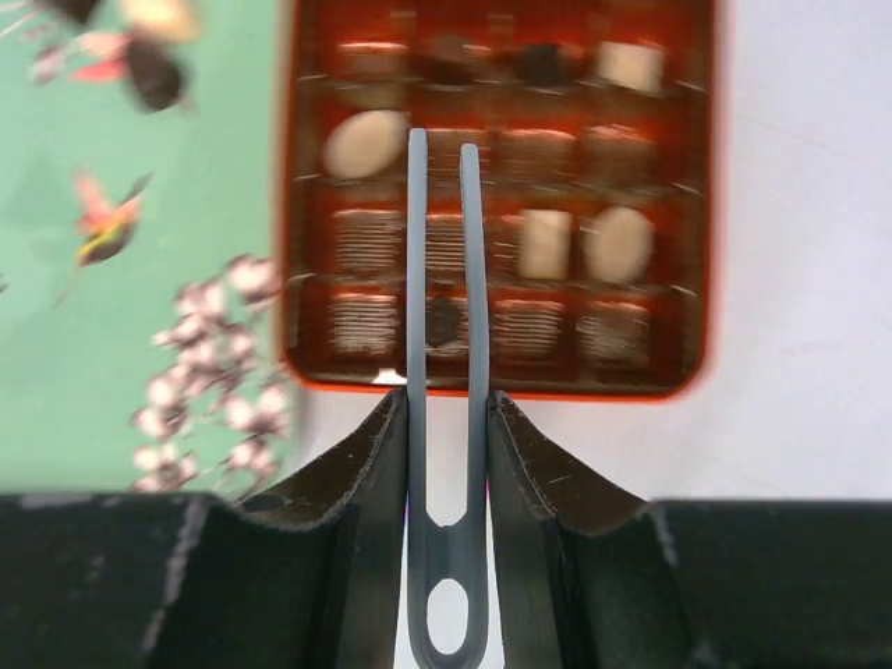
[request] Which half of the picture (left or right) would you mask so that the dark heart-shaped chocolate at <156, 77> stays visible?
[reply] right
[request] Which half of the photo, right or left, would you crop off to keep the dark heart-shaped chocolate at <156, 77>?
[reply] right
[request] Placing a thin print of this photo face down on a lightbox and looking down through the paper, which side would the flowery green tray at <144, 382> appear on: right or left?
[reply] right
